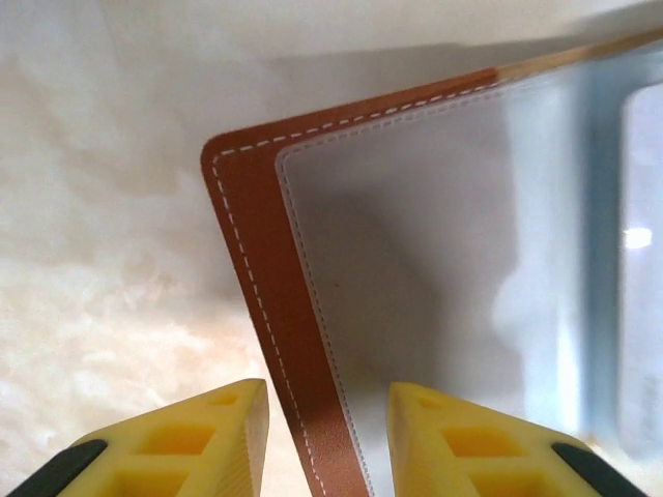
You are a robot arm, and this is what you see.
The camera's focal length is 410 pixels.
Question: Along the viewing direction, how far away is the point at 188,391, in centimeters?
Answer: About 13.6 centimeters.

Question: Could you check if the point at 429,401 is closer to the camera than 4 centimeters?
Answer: No.

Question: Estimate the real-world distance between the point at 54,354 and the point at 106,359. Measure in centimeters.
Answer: About 2.0 centimeters.

